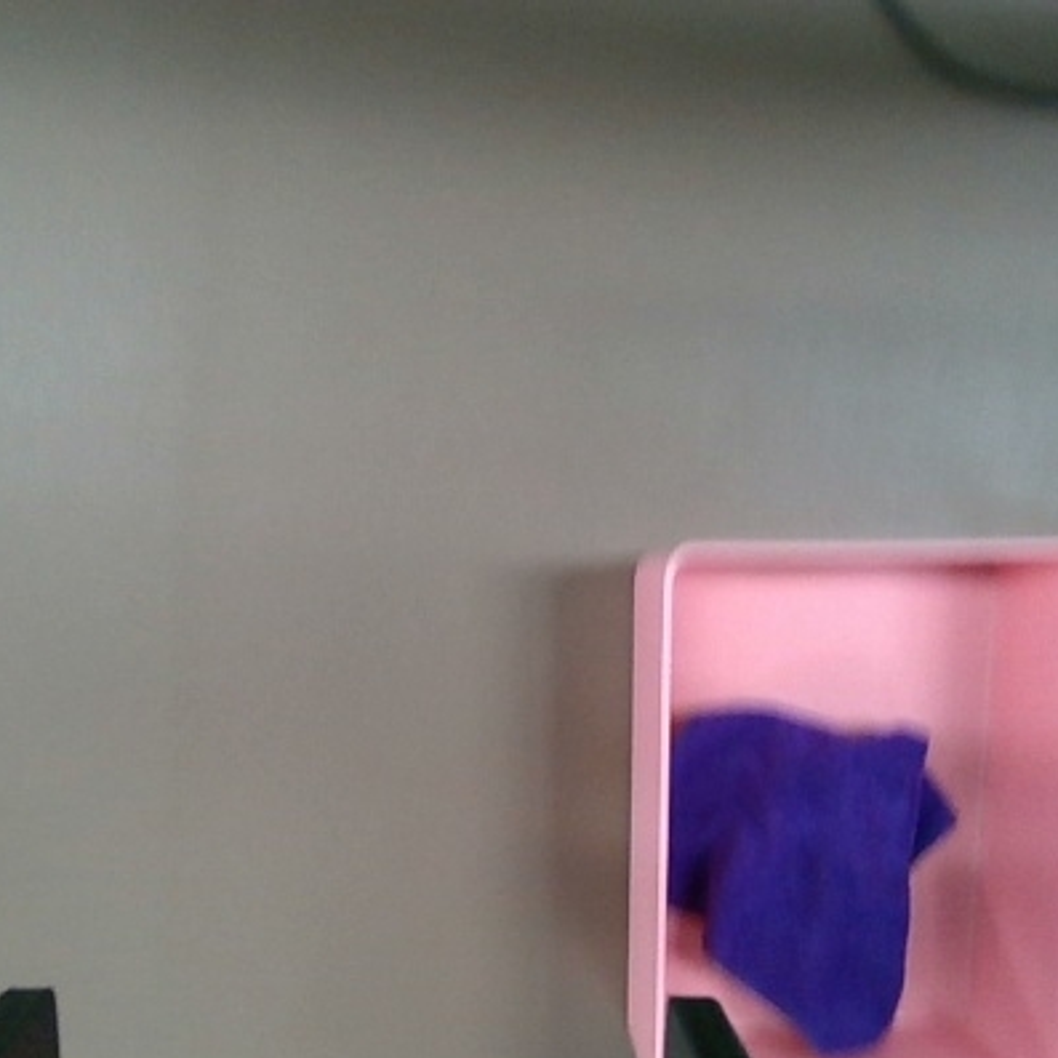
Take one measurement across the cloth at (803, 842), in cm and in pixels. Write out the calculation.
Actual size ≈ 17.5 cm
Opposite edges: (777, 1011), (822, 724)
Apparent size = √((822 − 777)² + (1011 − 724)²) = 291 px
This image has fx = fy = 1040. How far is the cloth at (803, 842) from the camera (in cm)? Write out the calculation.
Distance from the camera = focal length × actual size / apparent size = 1040 × 17.5 / 291 = 62.5 cm
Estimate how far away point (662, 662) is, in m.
0.526
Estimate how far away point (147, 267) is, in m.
0.571
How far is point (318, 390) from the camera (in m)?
0.585
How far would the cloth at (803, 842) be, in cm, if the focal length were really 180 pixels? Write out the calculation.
Distance from the camera = focal length × actual size / apparent size = 180 × 17.5 / 291 = 10.8 cm
